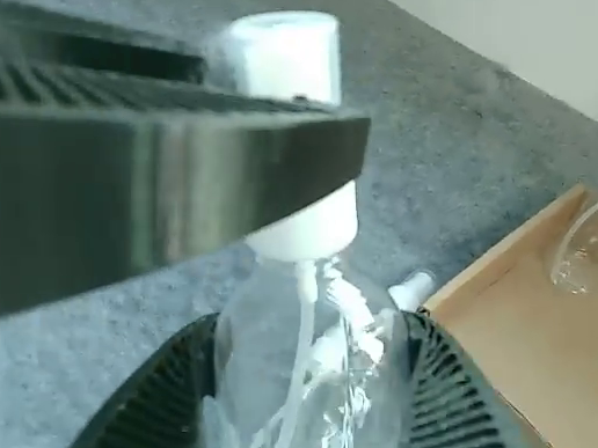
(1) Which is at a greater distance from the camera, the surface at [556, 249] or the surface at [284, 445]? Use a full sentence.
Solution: Looking at the surface at [556, 249] and the surface at [284, 445], the one further back is the surface at [556, 249].
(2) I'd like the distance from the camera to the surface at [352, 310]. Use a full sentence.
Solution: The surface at [352, 310] sits 10.6cm from the camera.
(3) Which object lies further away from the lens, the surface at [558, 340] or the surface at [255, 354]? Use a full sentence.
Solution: Checking the surface at [558, 340] against the surface at [255, 354], the farther from the camera turns out to be the surface at [558, 340].
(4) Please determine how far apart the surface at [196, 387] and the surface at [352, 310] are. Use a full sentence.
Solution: The real-world distance between the surface at [196, 387] and the surface at [352, 310] is approximately 3.3cm.
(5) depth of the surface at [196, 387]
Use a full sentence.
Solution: The surface at [196, 387] is at a depth of 9.9cm.
